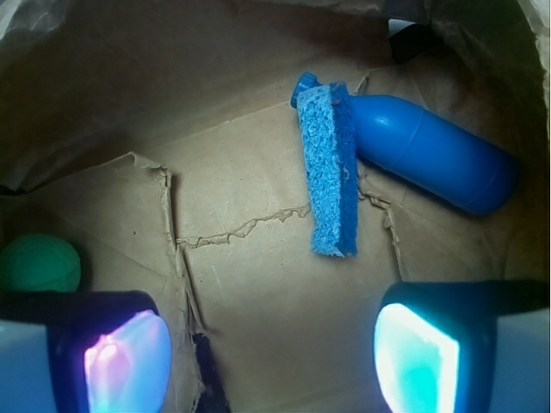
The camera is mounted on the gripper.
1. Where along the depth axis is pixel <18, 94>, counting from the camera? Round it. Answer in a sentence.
The camera is separated from pixel <18, 94> by 0.11m.
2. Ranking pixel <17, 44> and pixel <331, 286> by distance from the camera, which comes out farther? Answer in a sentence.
Between pixel <17, 44> and pixel <331, 286>, the more distant from the lens is pixel <331, 286>.
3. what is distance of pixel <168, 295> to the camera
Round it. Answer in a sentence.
The distance between the camera and pixel <168, 295> comes out to 0.15m.
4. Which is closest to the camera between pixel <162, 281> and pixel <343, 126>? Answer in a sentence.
From the camera's viewpoint, the closer of pixel <162, 281> and pixel <343, 126> is pixel <343, 126>.
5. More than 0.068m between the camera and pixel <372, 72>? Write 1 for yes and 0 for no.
1
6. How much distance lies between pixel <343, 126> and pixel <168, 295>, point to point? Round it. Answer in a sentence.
In the real scene, pixel <343, 126> and pixel <168, 295> are separated by 0.12m, point to point.
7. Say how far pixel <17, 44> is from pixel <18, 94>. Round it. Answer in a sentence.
The distance of pixel <17, 44> from pixel <18, 94> is about 0.04m.
